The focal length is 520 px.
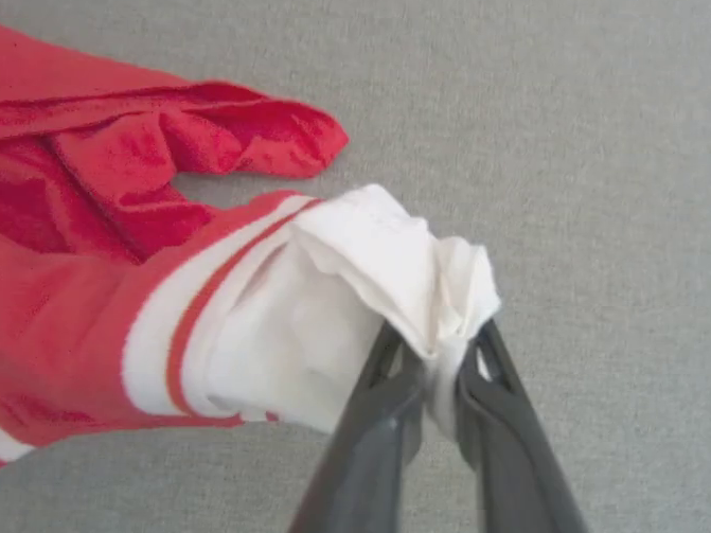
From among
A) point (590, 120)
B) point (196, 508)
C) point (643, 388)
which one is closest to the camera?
point (196, 508)

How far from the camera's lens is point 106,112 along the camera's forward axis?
239 millimetres

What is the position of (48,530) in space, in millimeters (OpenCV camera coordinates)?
(-119, 103, 216)

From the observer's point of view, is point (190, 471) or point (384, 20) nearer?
point (190, 471)

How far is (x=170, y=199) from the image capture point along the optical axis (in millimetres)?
236

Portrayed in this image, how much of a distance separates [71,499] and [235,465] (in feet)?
0.208

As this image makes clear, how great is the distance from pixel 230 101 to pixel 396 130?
84 mm

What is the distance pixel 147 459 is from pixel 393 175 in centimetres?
16.9

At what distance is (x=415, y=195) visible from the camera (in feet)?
0.873

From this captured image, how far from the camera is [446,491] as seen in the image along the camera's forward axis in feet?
0.763

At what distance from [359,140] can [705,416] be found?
235mm

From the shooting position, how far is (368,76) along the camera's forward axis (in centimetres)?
28.4

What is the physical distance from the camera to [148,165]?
0.779 feet

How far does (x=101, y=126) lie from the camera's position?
0.239 metres

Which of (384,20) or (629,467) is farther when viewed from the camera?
(384,20)

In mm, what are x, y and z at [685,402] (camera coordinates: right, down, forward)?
(174, 72, 258)

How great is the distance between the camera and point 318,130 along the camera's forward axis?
25.3 centimetres

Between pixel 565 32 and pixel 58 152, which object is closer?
pixel 58 152

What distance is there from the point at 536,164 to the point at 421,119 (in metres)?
0.069

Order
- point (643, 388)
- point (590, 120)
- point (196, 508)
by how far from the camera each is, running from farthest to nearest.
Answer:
point (590, 120) → point (643, 388) → point (196, 508)

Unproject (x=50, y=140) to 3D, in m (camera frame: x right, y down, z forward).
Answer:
(-0.129, -0.054, 0.237)

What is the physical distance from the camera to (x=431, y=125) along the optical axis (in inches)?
10.99
